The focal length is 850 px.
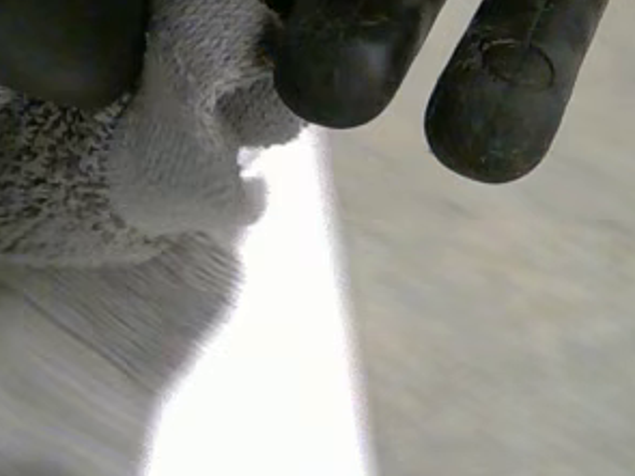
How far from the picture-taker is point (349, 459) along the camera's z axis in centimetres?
61.4

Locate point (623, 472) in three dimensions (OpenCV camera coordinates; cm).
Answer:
(19.8, 15.2, 58.9)

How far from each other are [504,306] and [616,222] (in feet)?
0.329

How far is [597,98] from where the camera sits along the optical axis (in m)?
0.676

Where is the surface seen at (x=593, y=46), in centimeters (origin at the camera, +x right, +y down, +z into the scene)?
(21.7, -15.3, 69.0)

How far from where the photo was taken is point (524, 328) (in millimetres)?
640

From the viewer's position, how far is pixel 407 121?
72.8 centimetres

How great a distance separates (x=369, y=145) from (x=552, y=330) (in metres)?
0.215

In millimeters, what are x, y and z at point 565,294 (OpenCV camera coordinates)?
(176, 39, 638)

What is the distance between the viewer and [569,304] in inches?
24.98

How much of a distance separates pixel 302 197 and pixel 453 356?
164mm

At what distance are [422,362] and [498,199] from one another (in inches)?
5.51

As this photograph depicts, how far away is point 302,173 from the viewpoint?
68.0 centimetres

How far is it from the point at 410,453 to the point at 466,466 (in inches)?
1.61

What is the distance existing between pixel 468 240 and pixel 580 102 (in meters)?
0.139

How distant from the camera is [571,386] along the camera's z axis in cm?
61.7

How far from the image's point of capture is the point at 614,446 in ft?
1.953

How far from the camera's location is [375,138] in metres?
0.733
